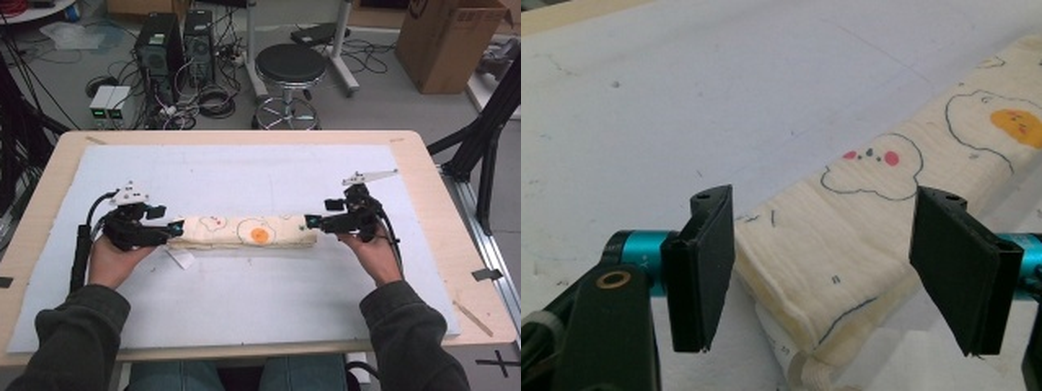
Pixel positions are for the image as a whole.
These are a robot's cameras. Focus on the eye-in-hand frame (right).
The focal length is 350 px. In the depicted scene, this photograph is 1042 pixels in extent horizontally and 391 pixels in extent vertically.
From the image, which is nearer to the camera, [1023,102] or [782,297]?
[782,297]

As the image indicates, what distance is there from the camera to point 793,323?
12.6cm

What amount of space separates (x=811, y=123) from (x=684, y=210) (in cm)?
10.4

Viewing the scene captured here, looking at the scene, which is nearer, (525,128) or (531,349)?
(531,349)

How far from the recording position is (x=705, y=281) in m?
0.077

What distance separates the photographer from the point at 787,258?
14.2 centimetres

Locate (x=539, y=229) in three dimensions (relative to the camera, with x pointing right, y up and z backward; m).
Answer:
(-0.119, -0.016, -0.175)

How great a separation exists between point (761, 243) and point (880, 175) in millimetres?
74

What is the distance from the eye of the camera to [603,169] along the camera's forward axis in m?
0.200

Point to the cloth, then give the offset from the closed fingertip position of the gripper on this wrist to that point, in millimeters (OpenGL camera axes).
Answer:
(868, 245), offset (24, -15, -38)

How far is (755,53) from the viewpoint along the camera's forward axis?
28.4 cm

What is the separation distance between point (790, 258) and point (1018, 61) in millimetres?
245

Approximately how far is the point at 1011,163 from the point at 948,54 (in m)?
0.171

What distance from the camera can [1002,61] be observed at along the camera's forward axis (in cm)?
25.9

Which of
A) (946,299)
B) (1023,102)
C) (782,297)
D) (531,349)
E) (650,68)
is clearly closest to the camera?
(531,349)

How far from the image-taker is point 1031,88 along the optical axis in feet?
0.777

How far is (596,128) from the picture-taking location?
219 mm

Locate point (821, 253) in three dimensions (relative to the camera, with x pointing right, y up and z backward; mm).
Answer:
(17, -24, -145)
